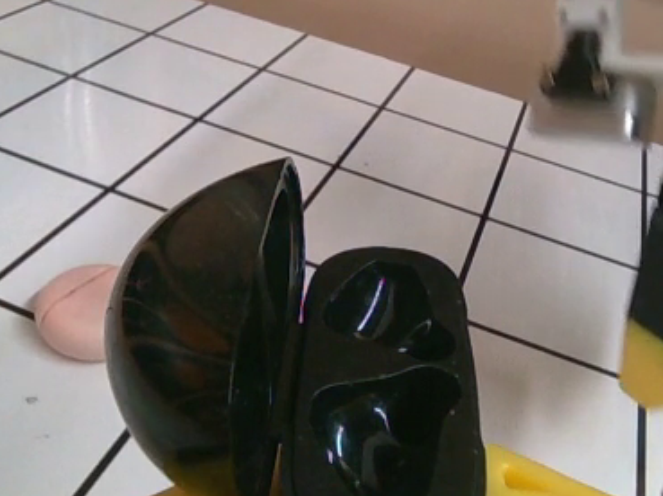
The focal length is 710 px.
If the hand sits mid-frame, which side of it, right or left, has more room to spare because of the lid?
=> right
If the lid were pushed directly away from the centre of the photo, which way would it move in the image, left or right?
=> left
